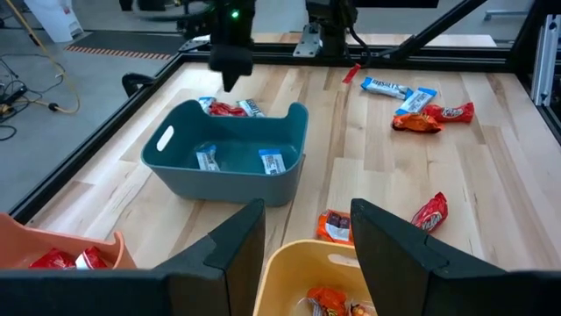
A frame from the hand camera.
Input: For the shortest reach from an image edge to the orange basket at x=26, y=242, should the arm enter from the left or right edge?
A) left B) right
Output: A)
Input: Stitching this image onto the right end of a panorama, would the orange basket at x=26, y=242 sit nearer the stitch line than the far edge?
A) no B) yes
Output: B)
